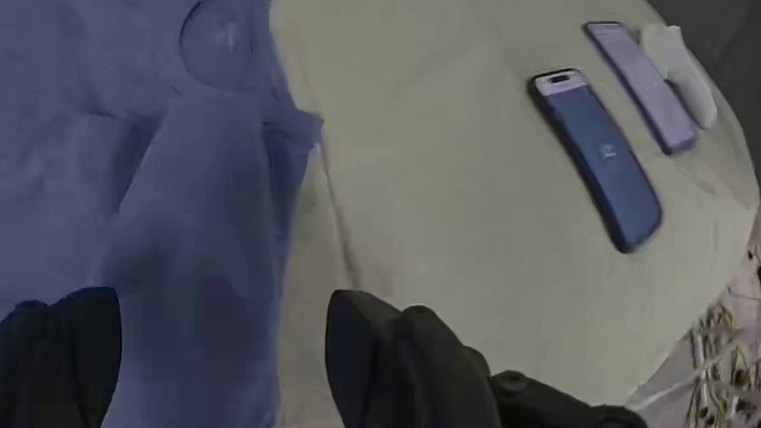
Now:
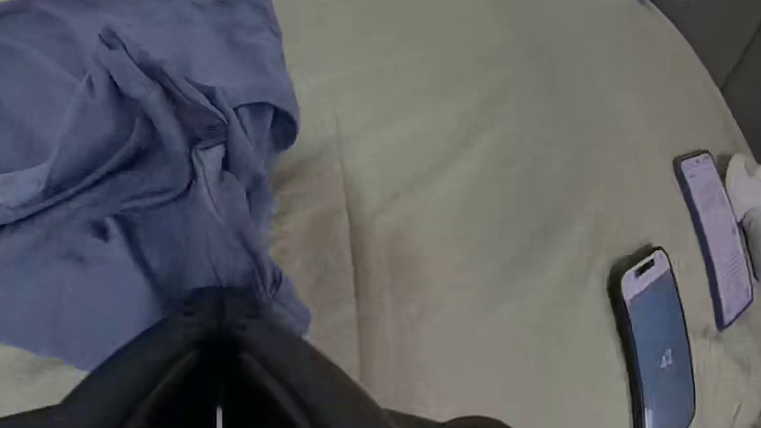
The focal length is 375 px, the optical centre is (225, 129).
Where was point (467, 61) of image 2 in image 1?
out of view
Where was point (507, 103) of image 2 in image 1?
out of view
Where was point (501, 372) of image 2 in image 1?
[442, 136]
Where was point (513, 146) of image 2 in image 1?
out of view
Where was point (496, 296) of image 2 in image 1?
[422, 83]
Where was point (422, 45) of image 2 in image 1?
out of view
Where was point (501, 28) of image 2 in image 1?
out of view
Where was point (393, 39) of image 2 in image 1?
out of view
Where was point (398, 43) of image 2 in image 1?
out of view
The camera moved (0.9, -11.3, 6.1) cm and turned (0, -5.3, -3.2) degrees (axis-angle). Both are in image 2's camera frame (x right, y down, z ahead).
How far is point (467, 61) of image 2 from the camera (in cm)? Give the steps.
In image 1: out of view, so can't triangulate
Depth ≈ 25.1 cm
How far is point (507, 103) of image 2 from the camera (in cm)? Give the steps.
In image 1: out of view, so can't triangulate
Depth ≈ 22.4 cm
